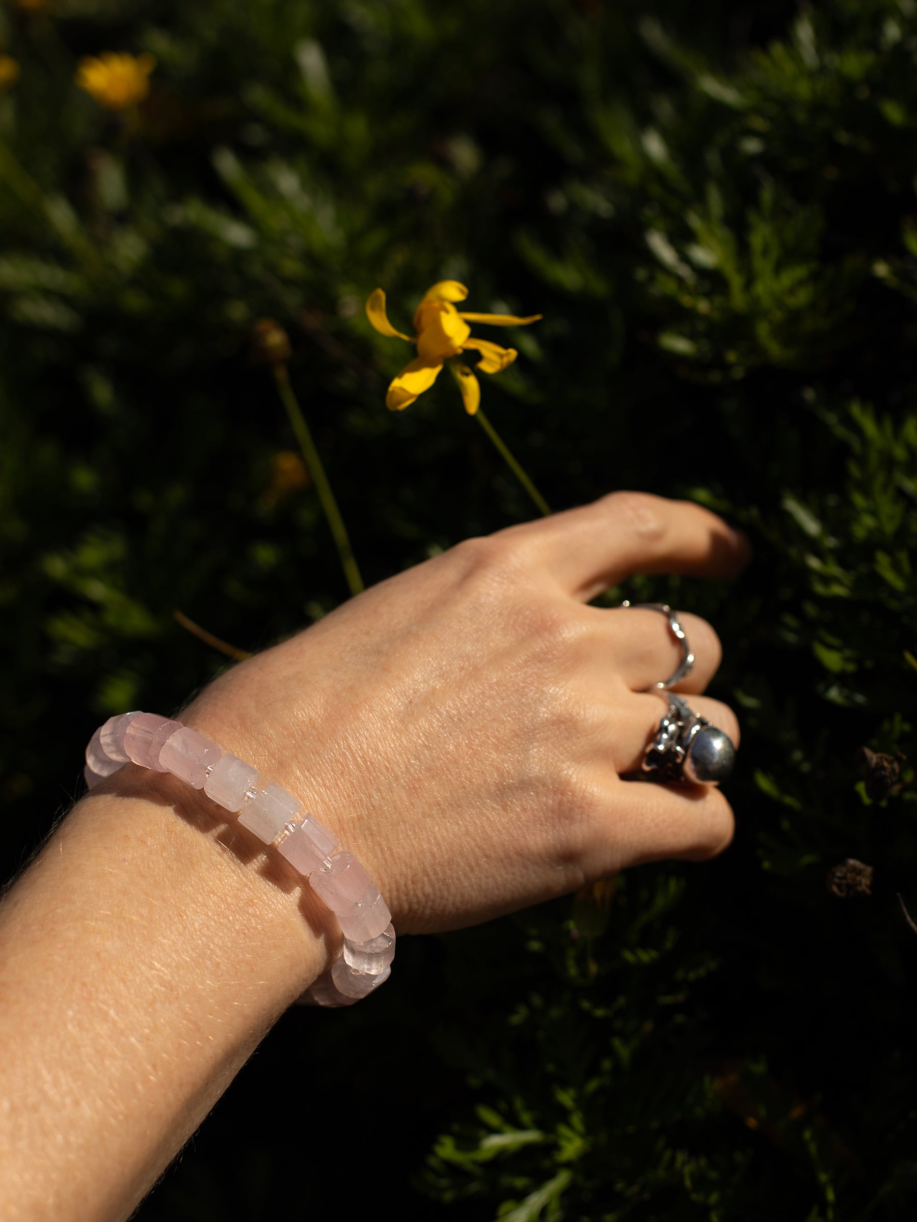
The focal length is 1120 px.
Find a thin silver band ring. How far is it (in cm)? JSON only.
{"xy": [677, 636], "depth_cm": 22.5}
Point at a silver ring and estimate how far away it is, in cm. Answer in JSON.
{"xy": [689, 748], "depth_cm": 21.1}
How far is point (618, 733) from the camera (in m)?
0.21
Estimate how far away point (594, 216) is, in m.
0.31
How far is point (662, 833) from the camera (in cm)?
20.6
